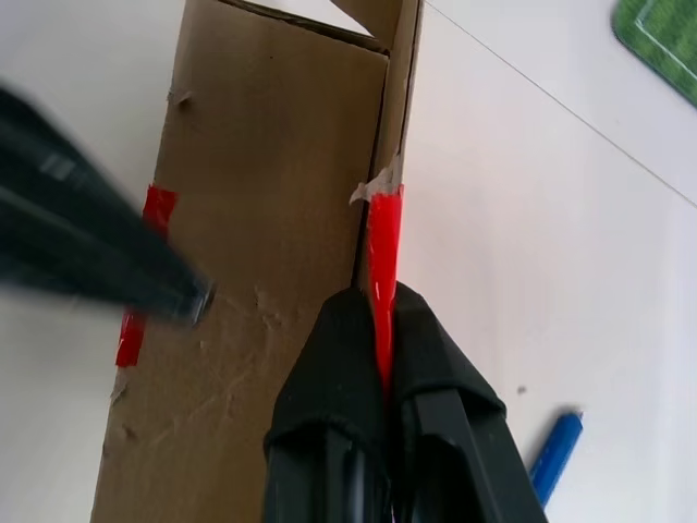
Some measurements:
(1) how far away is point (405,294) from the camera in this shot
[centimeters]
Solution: 7.3 cm
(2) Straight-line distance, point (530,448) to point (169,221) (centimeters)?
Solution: 24.5 cm
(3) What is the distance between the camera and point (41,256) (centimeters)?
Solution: 6.8 cm
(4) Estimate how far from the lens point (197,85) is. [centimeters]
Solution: 12.1 cm
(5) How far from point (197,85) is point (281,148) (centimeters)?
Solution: 2.9 cm
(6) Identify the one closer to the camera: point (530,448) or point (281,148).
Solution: Point (281,148)
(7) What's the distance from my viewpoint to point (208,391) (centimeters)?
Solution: 11.3 cm
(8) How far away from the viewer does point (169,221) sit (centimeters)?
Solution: 11.3 cm
